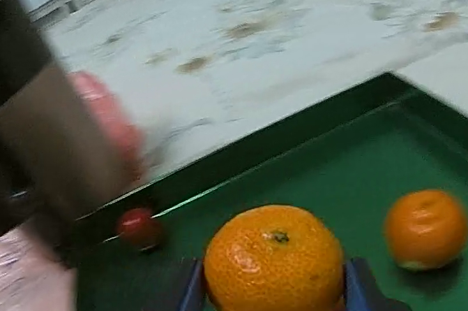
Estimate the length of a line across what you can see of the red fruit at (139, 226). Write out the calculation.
Physical size: about 3.7 cm
Edge pixels: (121, 214), (162, 242)
Size in pixels = sqrt((162 - 121)^2 + (242 - 214)^2) = 50 px
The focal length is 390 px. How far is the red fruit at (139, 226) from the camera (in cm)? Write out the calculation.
Distance from the camera = focal length * physical size / size in pixels = 390 * 3.7 / 50 = 28.9 cm
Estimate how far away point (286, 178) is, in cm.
30.5
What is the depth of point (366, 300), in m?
0.095
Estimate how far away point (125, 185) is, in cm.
35.8
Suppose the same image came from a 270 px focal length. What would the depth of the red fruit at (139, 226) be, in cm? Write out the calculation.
Distance from the camera = focal length * physical size / size in pixels = 270 * 3.7 / 50 = 20.0 cm
